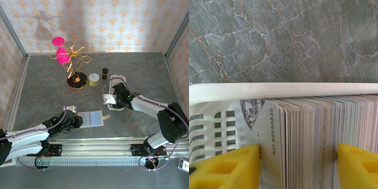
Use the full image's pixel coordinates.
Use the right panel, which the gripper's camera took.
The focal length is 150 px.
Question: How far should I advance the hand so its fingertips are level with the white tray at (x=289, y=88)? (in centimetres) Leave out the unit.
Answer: 1.0

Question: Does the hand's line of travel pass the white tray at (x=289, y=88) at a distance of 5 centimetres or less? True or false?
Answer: true

